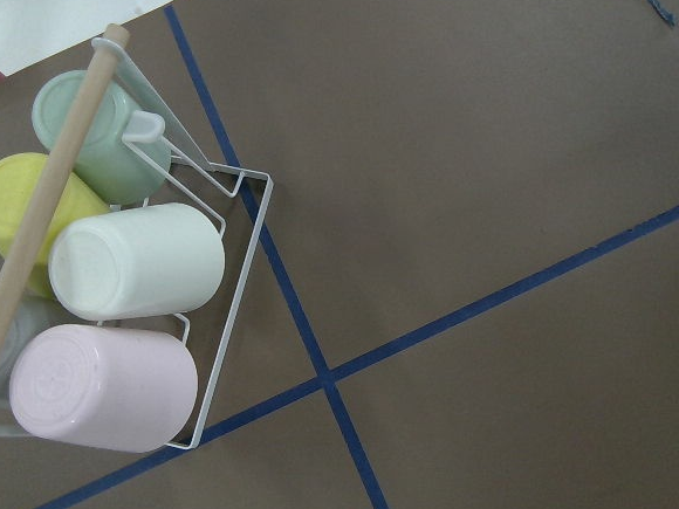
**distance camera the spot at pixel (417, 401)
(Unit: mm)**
411 mm

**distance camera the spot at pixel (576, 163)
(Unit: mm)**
449 mm

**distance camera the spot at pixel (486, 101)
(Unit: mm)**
474 mm

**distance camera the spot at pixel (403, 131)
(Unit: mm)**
474 mm

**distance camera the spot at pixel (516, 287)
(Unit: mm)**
427 mm

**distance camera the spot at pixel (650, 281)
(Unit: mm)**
416 mm

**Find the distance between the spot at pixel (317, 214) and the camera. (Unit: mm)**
462 mm

